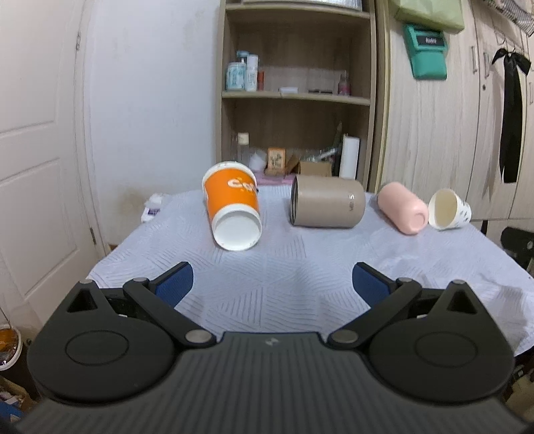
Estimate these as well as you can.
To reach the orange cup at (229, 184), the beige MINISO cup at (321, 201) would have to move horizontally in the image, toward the left.
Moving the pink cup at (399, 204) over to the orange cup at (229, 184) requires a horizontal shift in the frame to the left.
